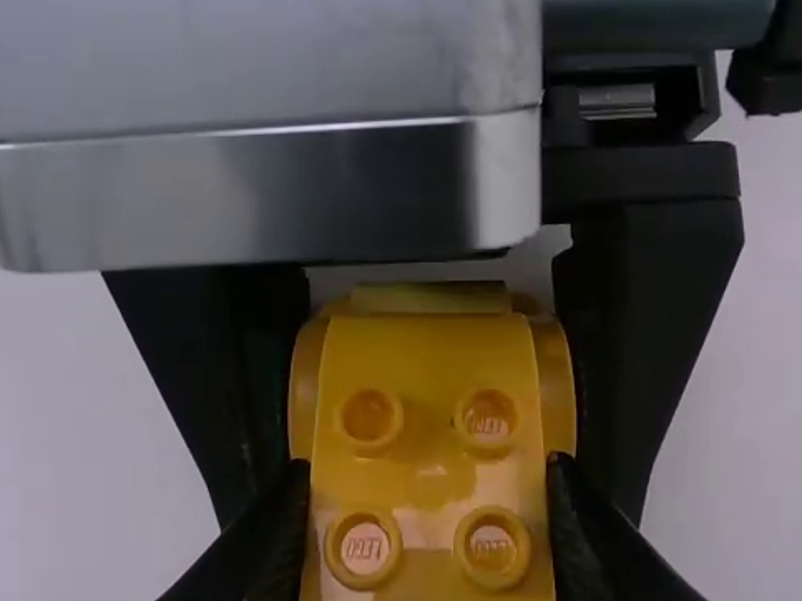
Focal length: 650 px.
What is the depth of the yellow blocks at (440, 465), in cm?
8.5
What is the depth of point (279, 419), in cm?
11.9
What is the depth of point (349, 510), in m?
0.081
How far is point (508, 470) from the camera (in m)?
0.085
